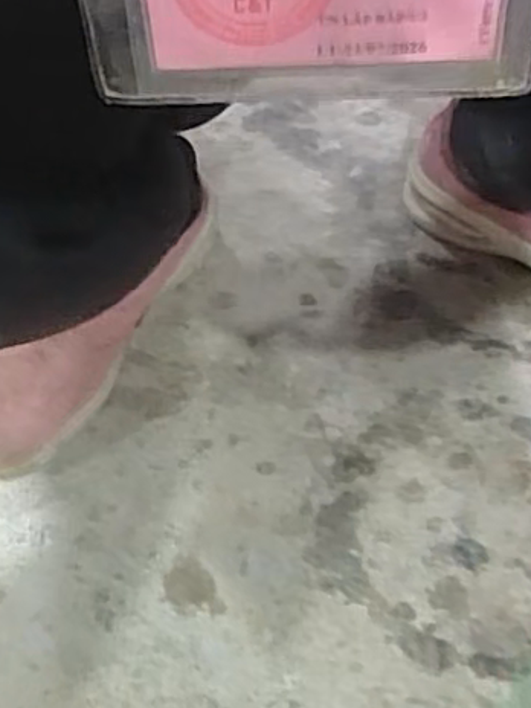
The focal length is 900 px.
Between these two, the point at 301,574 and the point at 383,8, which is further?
the point at 301,574

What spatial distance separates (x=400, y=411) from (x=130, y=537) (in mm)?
164

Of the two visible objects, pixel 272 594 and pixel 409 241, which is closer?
pixel 272 594

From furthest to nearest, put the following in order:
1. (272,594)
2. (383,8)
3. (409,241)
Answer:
(409,241)
(272,594)
(383,8)

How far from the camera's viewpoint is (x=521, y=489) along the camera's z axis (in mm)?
486

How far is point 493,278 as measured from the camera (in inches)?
22.98

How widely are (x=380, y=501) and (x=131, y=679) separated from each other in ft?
0.494

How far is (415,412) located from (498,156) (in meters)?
0.147

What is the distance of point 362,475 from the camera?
49.0 cm

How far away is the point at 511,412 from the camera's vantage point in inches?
20.32

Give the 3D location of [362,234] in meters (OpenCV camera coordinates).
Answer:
(0.065, -0.083, 0.615)

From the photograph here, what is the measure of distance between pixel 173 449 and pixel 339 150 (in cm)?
29.1

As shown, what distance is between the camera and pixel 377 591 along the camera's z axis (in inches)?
17.66

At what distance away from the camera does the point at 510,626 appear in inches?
17.29

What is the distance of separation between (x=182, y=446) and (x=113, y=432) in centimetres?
4.0

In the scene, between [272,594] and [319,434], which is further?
[319,434]

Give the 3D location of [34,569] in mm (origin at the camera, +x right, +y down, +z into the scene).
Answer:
(-115, 106, 452)

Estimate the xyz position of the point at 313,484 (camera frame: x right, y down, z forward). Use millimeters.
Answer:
(23, 66, 484)

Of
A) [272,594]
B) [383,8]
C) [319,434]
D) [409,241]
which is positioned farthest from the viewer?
[409,241]

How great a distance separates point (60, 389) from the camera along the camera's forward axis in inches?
18.77

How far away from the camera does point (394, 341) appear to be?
0.551 m

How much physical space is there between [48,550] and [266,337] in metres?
0.179

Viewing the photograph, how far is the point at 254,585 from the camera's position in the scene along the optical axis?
450mm
